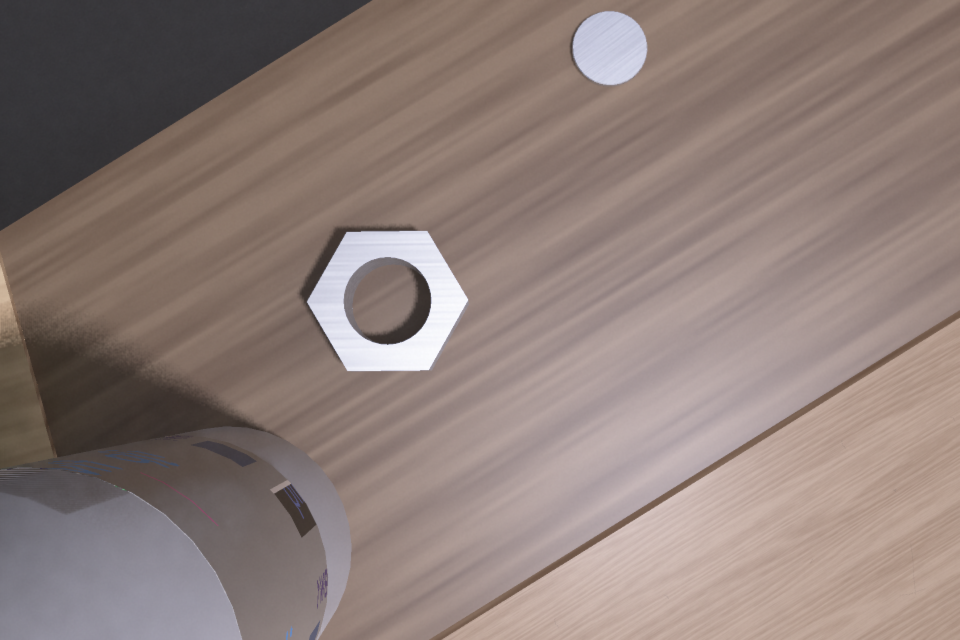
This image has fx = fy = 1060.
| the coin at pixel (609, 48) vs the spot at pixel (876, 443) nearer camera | coin at pixel (609, 48) |
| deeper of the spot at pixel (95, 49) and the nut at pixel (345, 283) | nut at pixel (345, 283) |
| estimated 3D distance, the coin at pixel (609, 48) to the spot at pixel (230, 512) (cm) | 15.3 |
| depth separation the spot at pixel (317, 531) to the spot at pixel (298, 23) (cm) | 3.5 |
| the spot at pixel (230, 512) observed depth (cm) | 16.9 |
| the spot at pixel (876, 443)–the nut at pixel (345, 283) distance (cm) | 71.5 |
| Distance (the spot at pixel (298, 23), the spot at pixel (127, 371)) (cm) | 9.4 |
